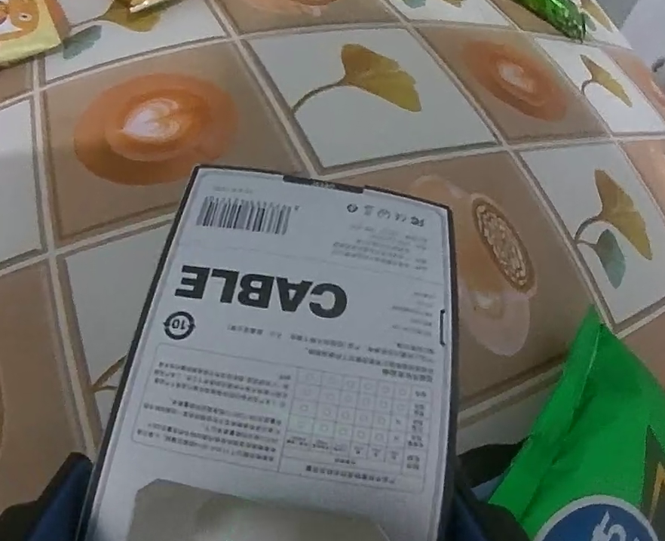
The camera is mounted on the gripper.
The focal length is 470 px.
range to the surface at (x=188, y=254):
11 cm
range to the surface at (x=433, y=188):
19 cm
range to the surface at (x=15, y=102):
18 cm
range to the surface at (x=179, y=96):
19 cm
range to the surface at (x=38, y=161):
16 cm
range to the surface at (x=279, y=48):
22 cm
